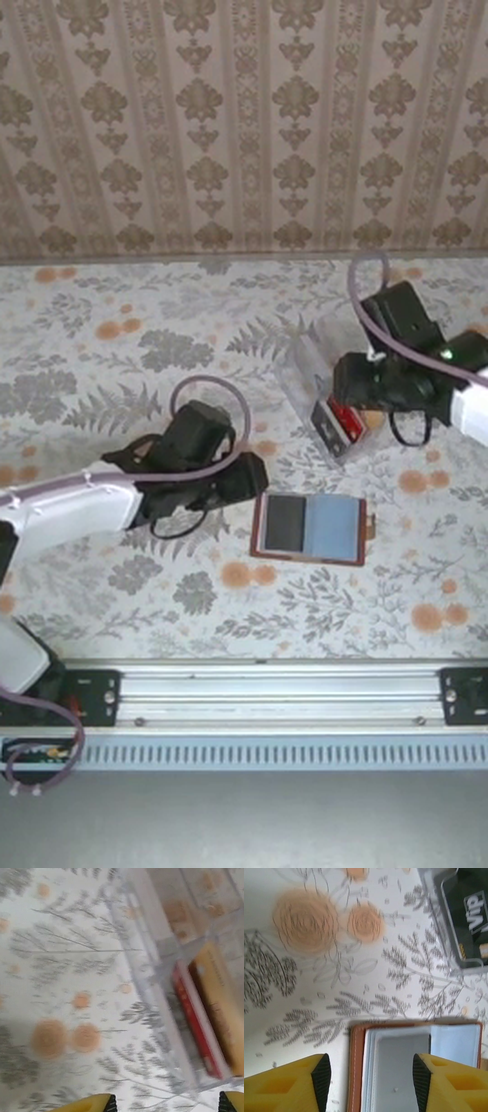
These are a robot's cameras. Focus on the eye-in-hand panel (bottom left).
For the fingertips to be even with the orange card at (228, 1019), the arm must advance 8.7 cm.
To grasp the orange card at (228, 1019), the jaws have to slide right.
